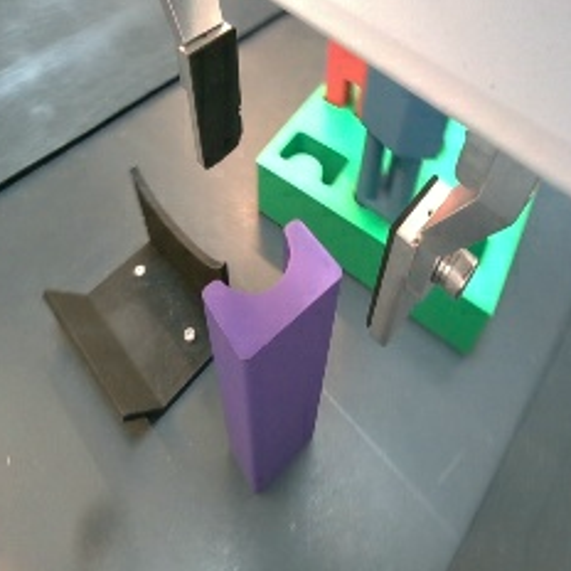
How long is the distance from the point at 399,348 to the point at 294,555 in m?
0.157

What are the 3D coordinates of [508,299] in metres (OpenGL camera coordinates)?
(0.210, -0.010, -0.366)

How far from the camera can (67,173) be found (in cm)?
43.1

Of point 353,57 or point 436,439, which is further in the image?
point 353,57

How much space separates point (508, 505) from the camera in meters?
0.260

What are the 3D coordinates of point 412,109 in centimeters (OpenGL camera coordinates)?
(8.5, 8.9, -26.2)

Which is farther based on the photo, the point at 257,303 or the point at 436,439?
the point at 436,439

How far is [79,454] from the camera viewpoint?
0.942 ft

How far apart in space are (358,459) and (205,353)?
0.139m

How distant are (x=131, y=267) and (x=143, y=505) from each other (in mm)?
167

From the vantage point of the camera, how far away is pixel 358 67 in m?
0.382

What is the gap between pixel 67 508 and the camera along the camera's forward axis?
269 mm

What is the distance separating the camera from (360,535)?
26.7 cm

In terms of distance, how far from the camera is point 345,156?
0.379 metres

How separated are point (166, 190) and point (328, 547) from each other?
314 mm

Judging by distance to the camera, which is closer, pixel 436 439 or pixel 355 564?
pixel 355 564

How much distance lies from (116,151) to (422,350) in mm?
376

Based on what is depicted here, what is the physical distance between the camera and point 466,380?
32.5 centimetres

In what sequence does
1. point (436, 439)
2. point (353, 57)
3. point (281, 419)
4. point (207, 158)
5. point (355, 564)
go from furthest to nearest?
1. point (353, 57)
2. point (436, 439)
3. point (355, 564)
4. point (281, 419)
5. point (207, 158)

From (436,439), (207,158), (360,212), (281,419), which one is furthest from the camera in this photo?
(360,212)

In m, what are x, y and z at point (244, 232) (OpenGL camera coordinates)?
(-0.042, 0.041, -0.397)

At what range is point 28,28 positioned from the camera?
16.95 inches

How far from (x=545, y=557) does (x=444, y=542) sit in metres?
0.060
